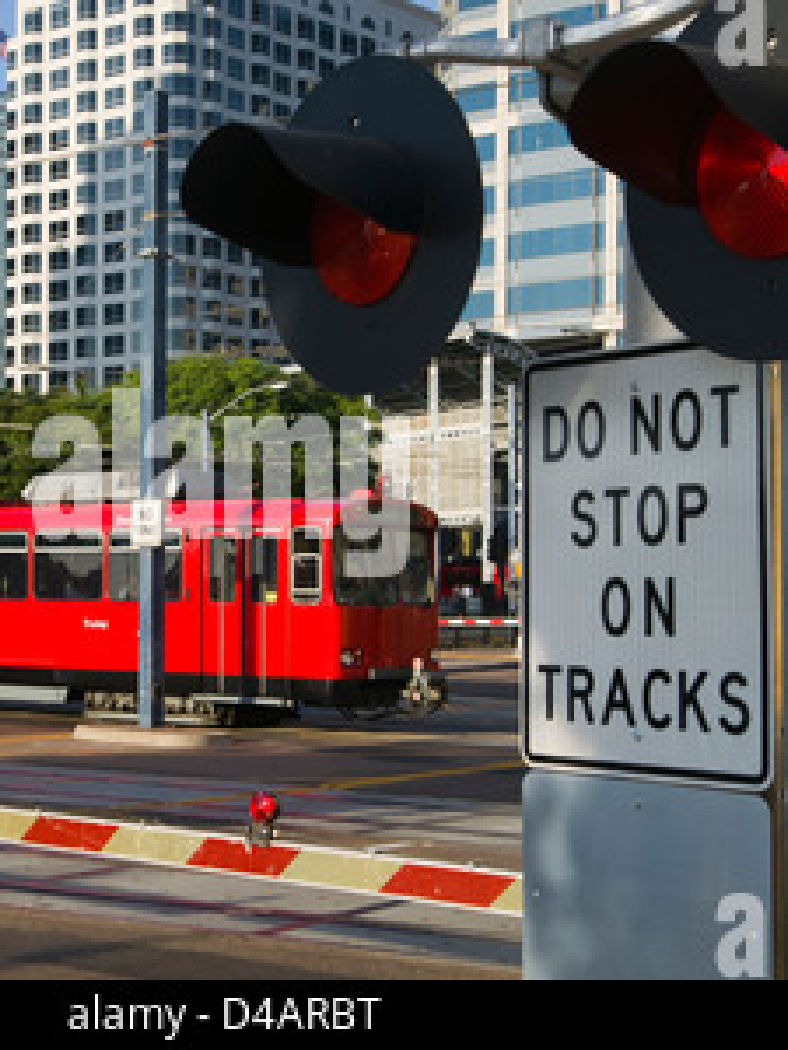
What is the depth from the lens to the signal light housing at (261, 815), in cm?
856.2
